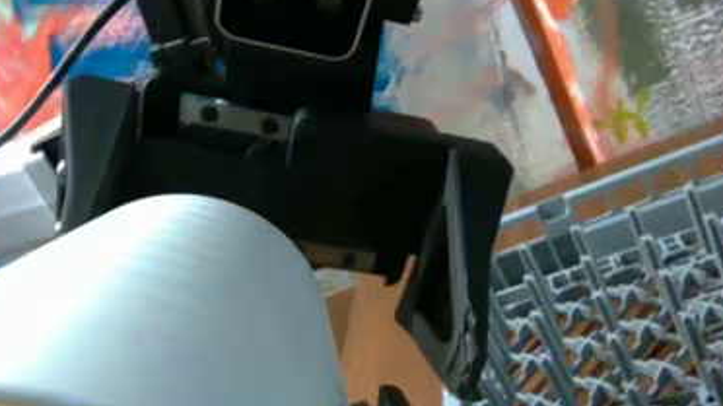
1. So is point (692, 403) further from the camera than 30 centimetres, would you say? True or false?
true
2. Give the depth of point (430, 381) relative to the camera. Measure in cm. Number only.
67.6
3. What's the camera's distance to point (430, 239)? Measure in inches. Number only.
7.7
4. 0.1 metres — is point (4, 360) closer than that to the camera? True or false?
true
